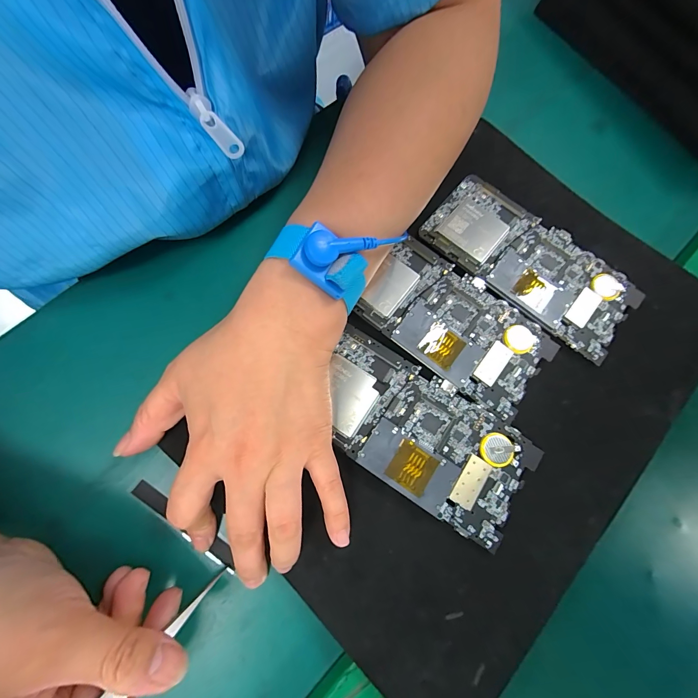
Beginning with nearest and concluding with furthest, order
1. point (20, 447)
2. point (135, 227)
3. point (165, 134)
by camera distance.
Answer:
1. point (165, 134)
2. point (135, 227)
3. point (20, 447)

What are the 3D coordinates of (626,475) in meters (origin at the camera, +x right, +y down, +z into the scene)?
(0.173, 0.079, 0.209)

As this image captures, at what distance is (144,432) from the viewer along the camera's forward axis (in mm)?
193

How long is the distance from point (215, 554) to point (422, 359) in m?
0.179

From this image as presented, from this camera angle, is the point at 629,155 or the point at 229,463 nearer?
the point at 229,463

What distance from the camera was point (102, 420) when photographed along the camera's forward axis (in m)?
0.224

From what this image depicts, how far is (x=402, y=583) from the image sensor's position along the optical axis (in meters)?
0.197

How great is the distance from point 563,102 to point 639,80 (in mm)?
55

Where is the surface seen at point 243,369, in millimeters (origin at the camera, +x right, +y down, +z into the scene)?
(-54, 11, 173)

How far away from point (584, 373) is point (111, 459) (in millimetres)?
321

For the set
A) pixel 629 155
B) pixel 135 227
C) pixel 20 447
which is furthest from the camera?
pixel 629 155

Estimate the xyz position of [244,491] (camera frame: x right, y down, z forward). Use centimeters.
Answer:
(-5.4, 7.4, 17.4)

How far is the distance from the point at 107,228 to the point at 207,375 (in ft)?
0.327

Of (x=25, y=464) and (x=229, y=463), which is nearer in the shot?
(x=229, y=463)

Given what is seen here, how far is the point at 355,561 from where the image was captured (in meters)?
0.202

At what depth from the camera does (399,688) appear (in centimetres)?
17.9

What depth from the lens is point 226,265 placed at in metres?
0.245

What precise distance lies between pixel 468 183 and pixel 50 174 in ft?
0.854

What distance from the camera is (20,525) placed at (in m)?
0.193

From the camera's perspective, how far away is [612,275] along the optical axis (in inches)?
9.50

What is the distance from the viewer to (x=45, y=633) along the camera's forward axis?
14.0cm

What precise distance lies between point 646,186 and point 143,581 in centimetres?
46.3

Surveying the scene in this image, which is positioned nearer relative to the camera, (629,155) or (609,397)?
(609,397)
